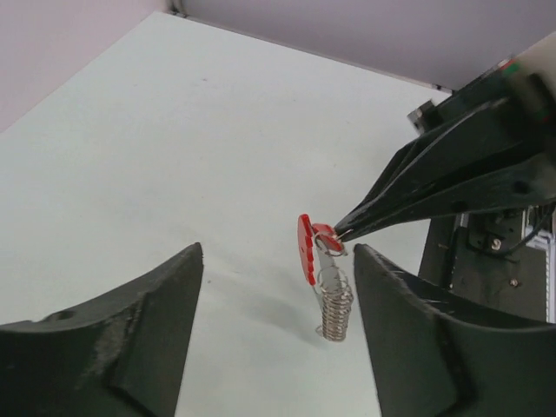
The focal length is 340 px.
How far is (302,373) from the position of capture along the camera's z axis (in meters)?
0.383

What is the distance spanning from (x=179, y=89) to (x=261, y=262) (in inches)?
15.15

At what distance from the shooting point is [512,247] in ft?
1.526

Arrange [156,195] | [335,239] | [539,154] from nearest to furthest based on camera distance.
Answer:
[539,154] → [335,239] → [156,195]

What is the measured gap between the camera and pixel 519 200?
0.157 metres

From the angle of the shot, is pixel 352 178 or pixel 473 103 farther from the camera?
pixel 352 178

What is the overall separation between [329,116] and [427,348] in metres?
0.573

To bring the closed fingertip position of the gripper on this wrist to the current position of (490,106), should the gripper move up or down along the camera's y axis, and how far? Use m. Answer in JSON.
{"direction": "up", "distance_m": 0.064}

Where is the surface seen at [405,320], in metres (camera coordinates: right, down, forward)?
(0.033, 0.029, 0.090)

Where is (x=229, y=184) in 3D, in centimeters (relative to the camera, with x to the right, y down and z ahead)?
(-7.9, -4.1, 52.3)

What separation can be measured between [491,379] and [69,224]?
53.7 centimetres

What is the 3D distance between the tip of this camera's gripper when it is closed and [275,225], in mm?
338

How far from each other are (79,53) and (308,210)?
534 millimetres

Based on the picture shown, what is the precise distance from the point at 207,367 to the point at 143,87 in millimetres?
514

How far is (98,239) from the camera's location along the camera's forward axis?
46.6 centimetres

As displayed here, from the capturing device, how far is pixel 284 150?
1.848 feet

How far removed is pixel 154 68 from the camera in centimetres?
66.7

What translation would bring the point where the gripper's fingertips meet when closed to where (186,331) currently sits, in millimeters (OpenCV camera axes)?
(-33, 27, -25)

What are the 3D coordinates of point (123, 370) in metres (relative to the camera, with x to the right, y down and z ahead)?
(-0.036, 0.036, 0.076)

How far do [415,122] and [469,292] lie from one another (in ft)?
1.007

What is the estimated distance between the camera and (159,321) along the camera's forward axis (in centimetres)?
9.8

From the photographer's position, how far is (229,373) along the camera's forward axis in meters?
0.380

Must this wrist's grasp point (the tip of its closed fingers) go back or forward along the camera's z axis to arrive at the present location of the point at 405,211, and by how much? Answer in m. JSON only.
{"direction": "forward", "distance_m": 0.050}

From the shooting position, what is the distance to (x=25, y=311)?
0.410 meters

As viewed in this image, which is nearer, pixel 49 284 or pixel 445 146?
pixel 445 146

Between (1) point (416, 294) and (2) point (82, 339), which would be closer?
(2) point (82, 339)

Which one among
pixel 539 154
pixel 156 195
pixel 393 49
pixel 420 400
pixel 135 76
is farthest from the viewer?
pixel 393 49
